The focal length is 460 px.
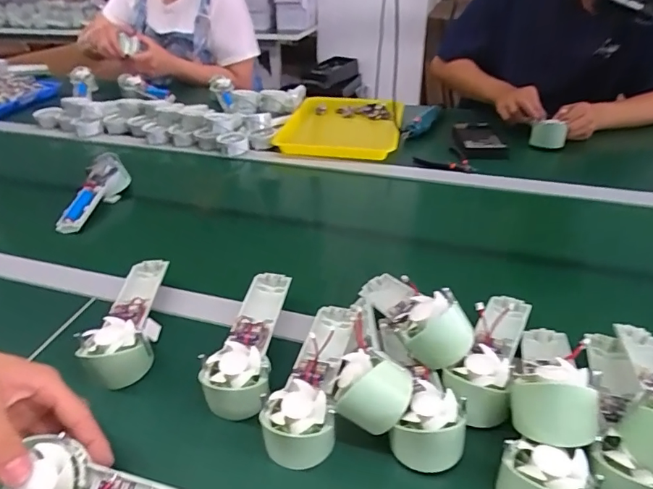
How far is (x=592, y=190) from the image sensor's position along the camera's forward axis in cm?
75.7

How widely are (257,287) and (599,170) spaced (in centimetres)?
77.8

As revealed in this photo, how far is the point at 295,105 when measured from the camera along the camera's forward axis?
1095 millimetres

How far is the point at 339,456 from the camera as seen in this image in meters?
0.630

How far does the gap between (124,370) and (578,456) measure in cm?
41.5

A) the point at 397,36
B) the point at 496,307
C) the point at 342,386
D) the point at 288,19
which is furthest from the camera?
the point at 288,19

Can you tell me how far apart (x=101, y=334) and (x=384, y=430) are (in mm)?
295

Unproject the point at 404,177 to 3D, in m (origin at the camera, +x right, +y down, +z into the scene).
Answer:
(0.144, -0.124, 0.846)

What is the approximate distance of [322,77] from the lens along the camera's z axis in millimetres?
1966

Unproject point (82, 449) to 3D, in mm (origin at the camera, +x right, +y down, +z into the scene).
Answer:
(-190, 160, 356)

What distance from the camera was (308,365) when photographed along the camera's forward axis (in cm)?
44.0

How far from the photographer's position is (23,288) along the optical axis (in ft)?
1.953

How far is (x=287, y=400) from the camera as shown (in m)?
0.394

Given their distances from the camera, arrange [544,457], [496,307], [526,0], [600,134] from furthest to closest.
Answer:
1. [600,134]
2. [526,0]
3. [496,307]
4. [544,457]

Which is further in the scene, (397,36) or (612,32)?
(397,36)

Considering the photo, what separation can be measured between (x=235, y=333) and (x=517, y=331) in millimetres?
303

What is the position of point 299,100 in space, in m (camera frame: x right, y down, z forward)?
(-0.066, -0.351, 1.115)

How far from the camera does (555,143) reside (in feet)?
3.085

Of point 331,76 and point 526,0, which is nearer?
point 526,0

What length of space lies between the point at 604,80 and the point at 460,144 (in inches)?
17.73

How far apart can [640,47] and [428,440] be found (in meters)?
1.007

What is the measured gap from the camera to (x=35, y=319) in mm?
564

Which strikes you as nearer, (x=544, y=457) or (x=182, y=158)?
(x=544, y=457)
